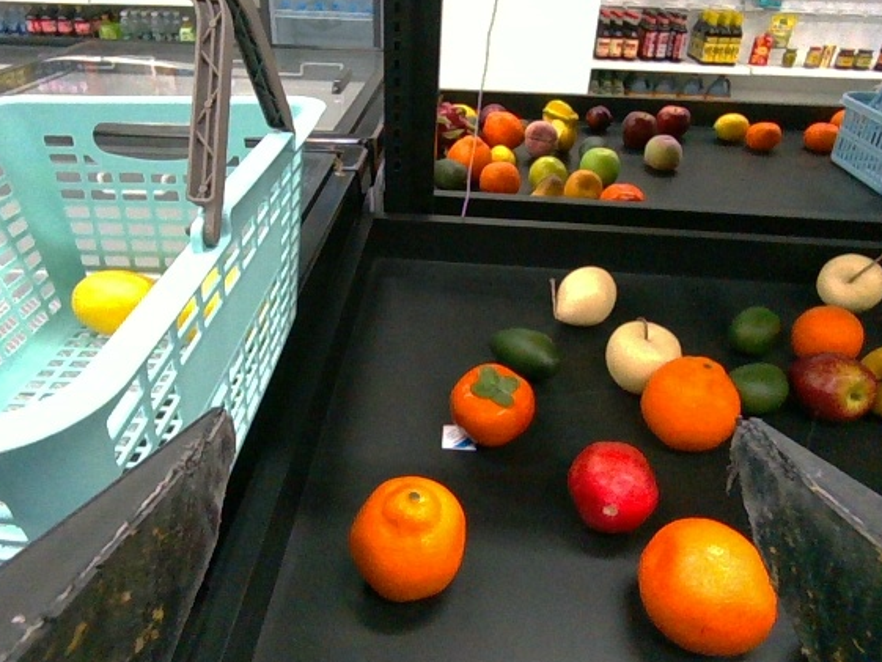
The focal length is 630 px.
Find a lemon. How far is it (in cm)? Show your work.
Pixel: (107, 294)
Endpoints: (82, 324), (126, 271)
Size in pixels = sqrt((126 - 82)**2 + (324 - 271)**2) = 69 px
Real size ~ 5.8 cm
Depth = focal length * real size / size in pixels = 630 * 5.8 / 69 = 53.0 cm
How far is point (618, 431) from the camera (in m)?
0.675
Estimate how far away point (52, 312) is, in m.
0.562
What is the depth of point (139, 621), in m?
0.074
